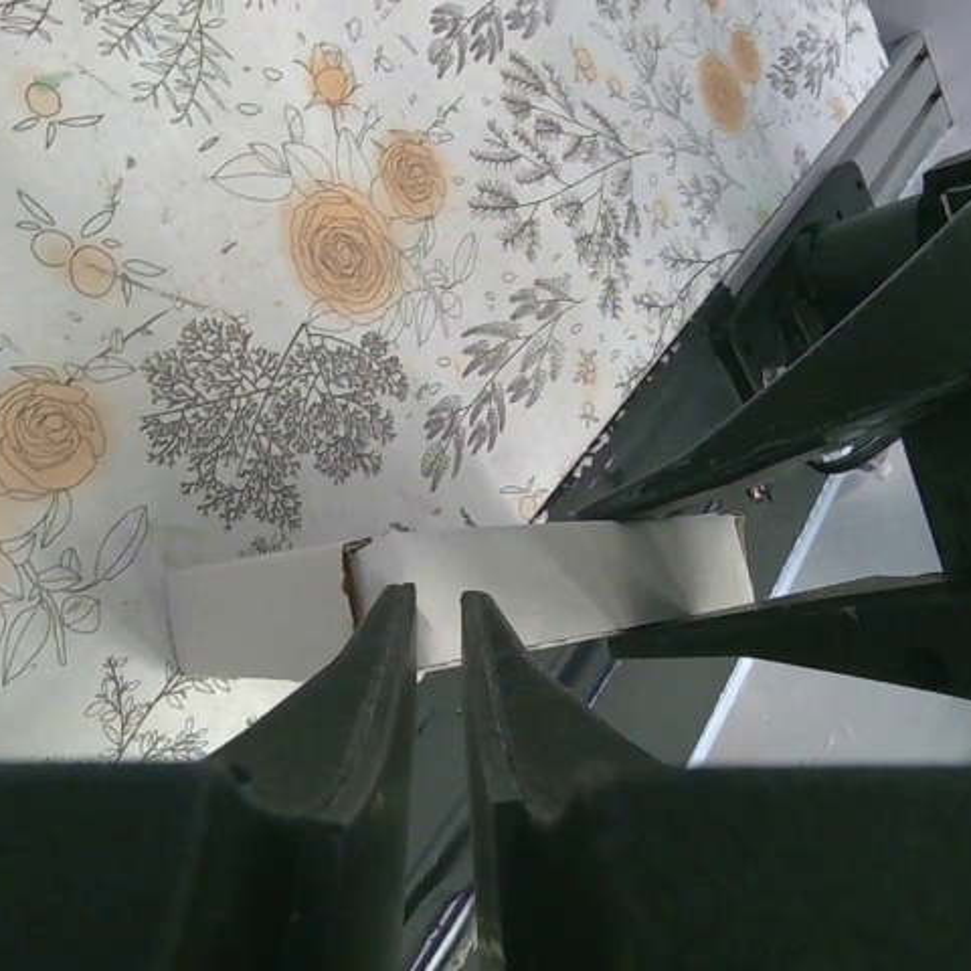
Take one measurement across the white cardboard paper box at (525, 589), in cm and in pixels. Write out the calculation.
True size ~ 14.9 cm
Edge pixels: (170, 623), (746, 569)
Apparent size = sqrt((746 - 170)**2 + (623 - 569)**2) = 579 px
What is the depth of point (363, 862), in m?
0.073
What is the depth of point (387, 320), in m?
0.270
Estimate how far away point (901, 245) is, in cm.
39.0
